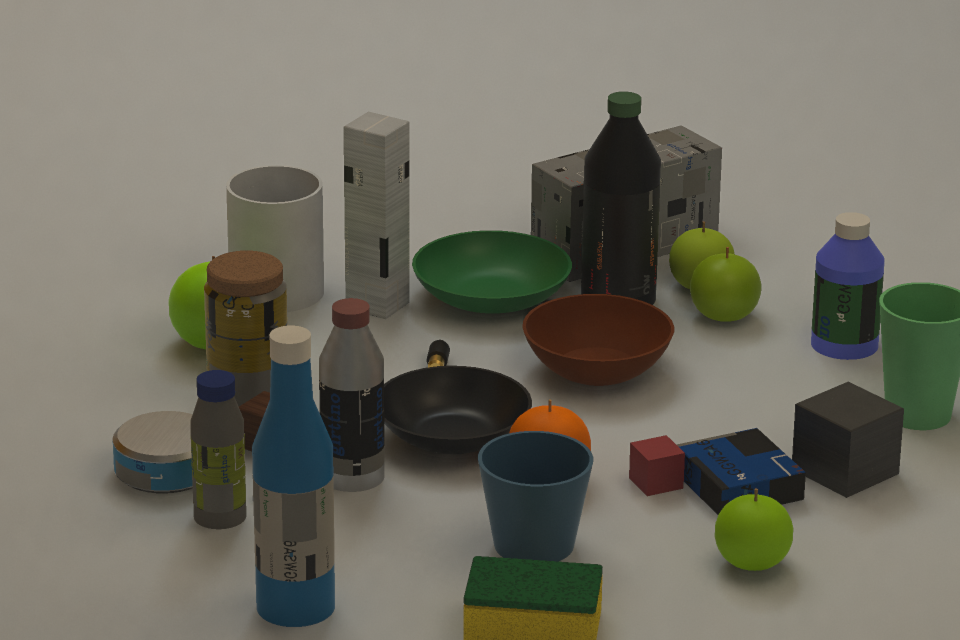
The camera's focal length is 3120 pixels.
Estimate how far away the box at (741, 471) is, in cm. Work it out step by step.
True size ≈ 8.8 cm
Endpoints: (686, 483), (793, 461)
Size in pixels = sqrt((793 - 686)^2 + (483 - 461)^2) = 109 px
Distance from the camera = focal length * true size / size in pixels = 3120 * 8.8 / 109 = 251.9 cm
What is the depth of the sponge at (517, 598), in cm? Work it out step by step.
True size ≈ 10.1 cm
Endpoints: (464, 597), (601, 601)
Size in pixels = sqrt((601 - 464)^2 + (601 - 597)^2) = 137 px
Distance from the camera = focal length * true size / size in pixels = 3120 * 10.1 / 137 = 230.0 cm
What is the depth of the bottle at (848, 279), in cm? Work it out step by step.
True size ≈ 13.1 cm
Endpoints: (843, 359), (853, 212)
Size in pixels = sqrt((853 - 843)^2 + (359 - 212)^2) = 147 px
Distance from the camera = focal length * true size / size in pixels = 3120 * 13.1 / 147 = 278.0 cm
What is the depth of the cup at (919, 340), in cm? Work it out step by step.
True size ≈ 12.5 cm
Endpoints: (919, 282), (919, 429)
Size in pixels = 429 - 282 = 147 px
Distance from the camera = focal length * true size / size in pixels = 3120 * 12.5 / 147 = 265.3 cm
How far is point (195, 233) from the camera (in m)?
2.984
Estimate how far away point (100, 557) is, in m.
2.438
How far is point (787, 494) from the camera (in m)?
2.519
